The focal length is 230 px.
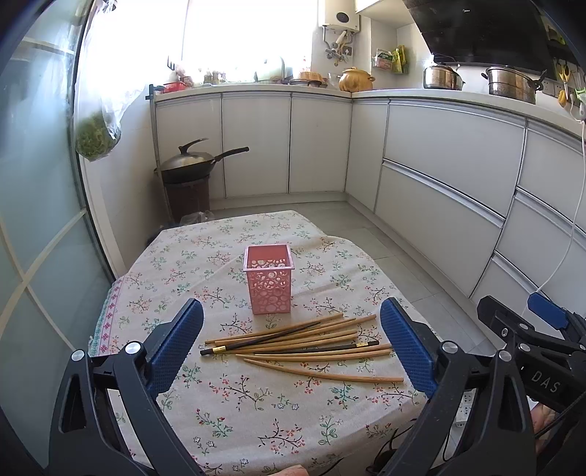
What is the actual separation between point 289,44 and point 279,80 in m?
0.447

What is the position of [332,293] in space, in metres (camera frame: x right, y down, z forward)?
(0.077, 0.105, 0.432)

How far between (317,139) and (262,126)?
1.166 ft

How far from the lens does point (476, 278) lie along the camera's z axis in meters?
0.585

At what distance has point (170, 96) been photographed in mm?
934

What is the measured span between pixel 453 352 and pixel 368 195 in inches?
50.94

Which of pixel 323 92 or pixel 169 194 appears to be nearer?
pixel 169 194

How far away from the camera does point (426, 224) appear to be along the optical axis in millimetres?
829

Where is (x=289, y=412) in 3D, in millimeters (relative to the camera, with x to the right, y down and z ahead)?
(-4, 222, 228)

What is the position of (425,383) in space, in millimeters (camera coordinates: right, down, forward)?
(49, 54, 61)

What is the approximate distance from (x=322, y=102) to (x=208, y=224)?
104.7cm

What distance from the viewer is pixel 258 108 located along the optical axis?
1.124 m

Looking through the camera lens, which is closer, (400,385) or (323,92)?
(400,385)

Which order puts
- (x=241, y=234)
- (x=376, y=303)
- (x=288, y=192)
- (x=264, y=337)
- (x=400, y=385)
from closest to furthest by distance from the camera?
(x=400, y=385) < (x=264, y=337) < (x=376, y=303) < (x=241, y=234) < (x=288, y=192)

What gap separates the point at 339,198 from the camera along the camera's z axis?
1.567m

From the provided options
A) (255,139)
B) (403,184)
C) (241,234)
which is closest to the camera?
(241,234)

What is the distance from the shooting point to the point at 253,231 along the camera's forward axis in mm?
622

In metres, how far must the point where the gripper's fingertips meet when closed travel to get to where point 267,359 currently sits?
0.224

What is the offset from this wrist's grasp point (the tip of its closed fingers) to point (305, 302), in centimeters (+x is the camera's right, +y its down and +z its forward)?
(2.4, 8.3, 27.7)

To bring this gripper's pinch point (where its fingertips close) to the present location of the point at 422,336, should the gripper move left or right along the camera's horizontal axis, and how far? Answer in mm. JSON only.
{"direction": "right", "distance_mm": 53}

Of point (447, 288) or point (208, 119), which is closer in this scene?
point (447, 288)

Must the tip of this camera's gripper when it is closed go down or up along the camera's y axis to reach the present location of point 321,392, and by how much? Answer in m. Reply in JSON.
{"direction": "down", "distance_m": 0.173}

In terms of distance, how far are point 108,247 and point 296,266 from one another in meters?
0.478

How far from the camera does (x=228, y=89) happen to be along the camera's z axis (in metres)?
1.016

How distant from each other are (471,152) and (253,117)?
110.1 centimetres

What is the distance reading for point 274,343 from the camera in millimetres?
325

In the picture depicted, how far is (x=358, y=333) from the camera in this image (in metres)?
0.346
